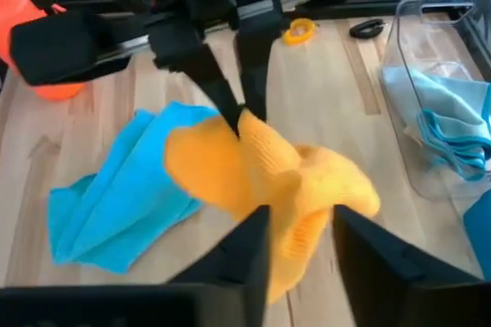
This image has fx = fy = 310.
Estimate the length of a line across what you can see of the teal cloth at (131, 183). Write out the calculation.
Actual size ≈ 10.9 cm
Edges: (107, 157), (170, 225)
Size in pixels = √((170 - 107)² + (225 - 157)²) = 93 px
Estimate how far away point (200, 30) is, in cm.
16.6
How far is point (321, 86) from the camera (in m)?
0.465
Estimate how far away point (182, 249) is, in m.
0.352
